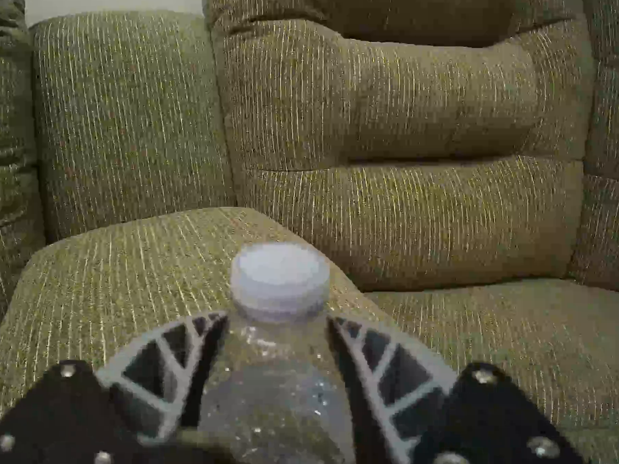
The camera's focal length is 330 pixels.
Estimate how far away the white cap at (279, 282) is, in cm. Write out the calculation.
True span: about 2.7 cm
Edges: (230, 282), (328, 282)
Span in pixels = 328 - 230 = 98 px
Depth = focal length * true span / span in pixels = 330 * 2.7 / 98 = 9.1 cm
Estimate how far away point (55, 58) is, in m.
0.452
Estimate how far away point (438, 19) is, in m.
0.504
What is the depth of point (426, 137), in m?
0.512
